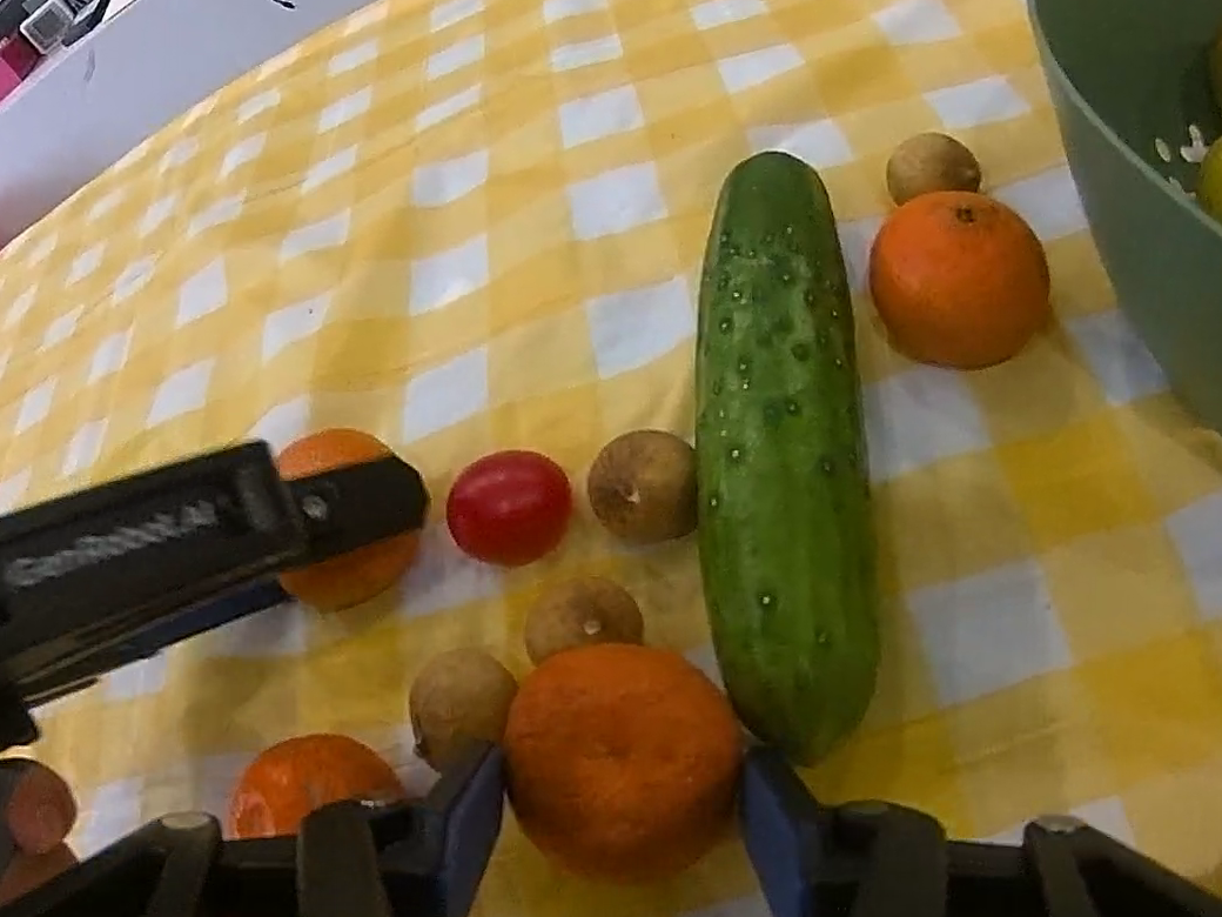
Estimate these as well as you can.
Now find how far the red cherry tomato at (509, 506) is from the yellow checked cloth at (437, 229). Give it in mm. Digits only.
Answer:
144
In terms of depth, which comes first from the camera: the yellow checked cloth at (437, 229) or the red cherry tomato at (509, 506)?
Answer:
red cherry tomato
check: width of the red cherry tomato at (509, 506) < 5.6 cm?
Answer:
Yes
